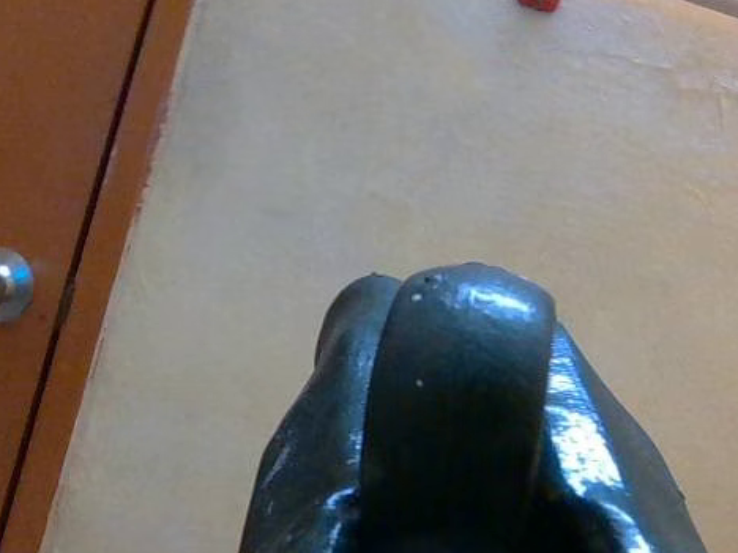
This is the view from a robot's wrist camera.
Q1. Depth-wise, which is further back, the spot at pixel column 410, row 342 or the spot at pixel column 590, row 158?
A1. the spot at pixel column 590, row 158

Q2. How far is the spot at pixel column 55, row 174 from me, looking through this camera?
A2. 19.5 inches

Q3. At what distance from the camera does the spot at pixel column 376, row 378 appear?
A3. 2.4 inches

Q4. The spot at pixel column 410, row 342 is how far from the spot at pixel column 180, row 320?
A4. 18.9 inches

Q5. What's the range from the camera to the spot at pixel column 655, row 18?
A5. 19.9 inches

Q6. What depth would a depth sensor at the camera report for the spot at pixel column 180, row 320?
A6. 20.2 inches

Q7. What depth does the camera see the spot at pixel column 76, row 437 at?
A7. 20.2 inches

